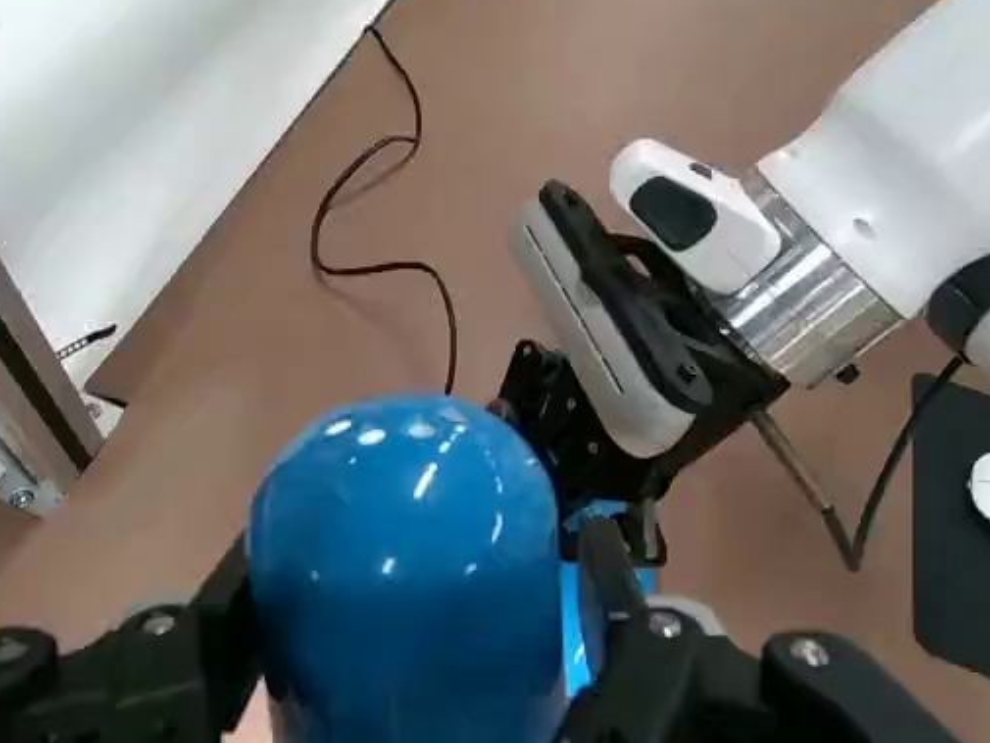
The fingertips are 11 in off the work surface.
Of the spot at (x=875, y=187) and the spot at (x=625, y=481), the spot at (x=625, y=481) is lower.
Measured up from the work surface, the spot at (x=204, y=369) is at 0 in.
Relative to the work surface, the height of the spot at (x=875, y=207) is 10 in.
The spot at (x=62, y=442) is 2 in above the work surface.
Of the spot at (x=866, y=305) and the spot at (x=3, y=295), the spot at (x=3, y=295) is lower.
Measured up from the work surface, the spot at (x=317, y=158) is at 0 in.
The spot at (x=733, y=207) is 10 in above the work surface.
